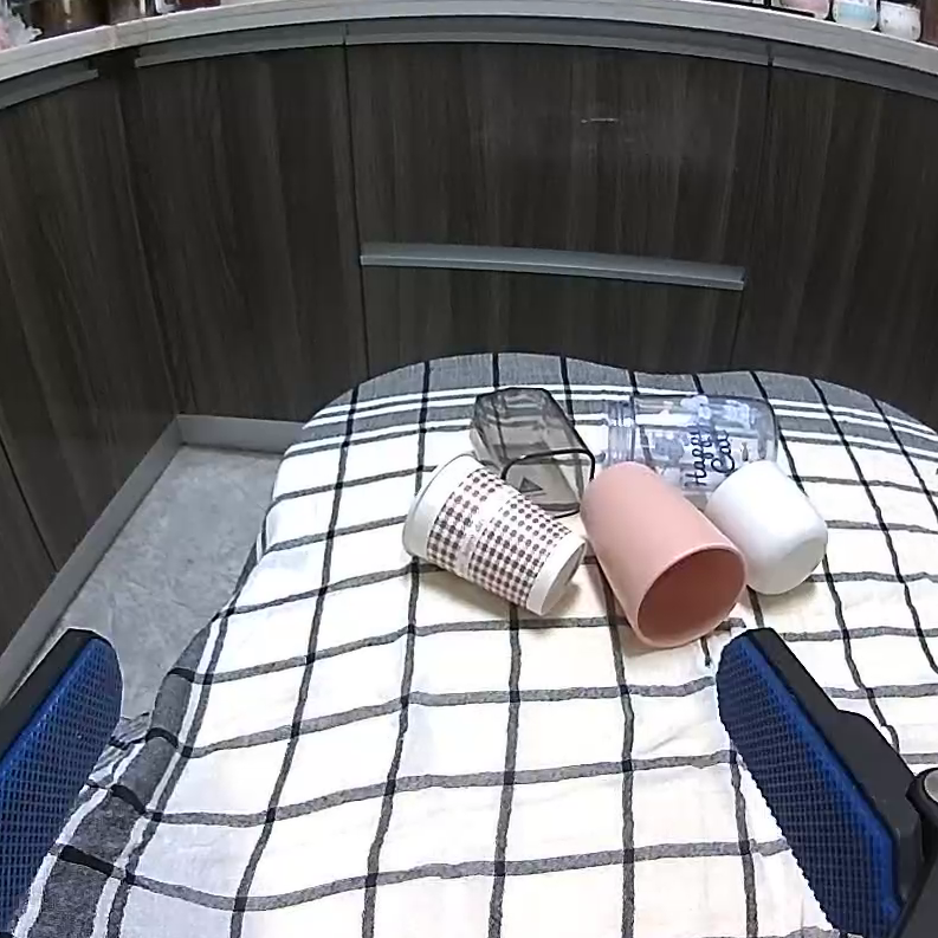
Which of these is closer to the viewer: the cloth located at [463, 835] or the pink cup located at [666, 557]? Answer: The cloth.
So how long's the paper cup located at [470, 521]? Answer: 0.099 m.
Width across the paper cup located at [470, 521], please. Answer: 0.058 m.
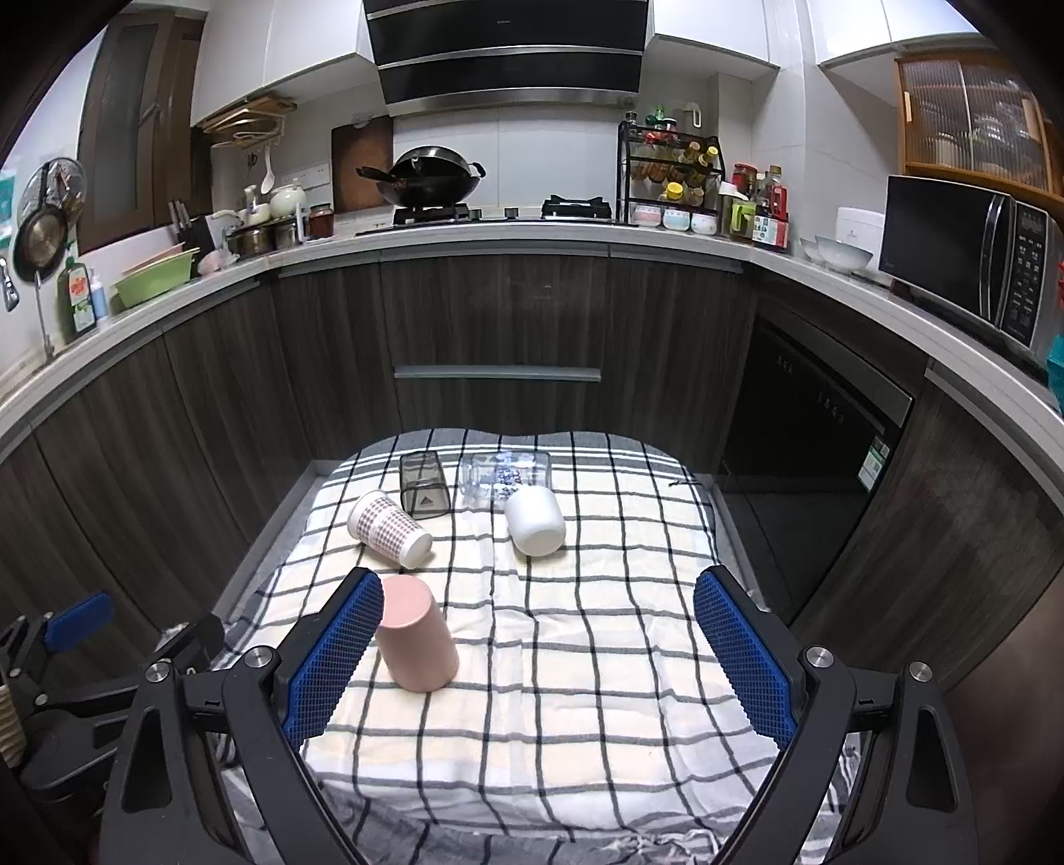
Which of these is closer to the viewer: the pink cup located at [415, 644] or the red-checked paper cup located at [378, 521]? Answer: The pink cup.
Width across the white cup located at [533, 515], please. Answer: 0.063 m.
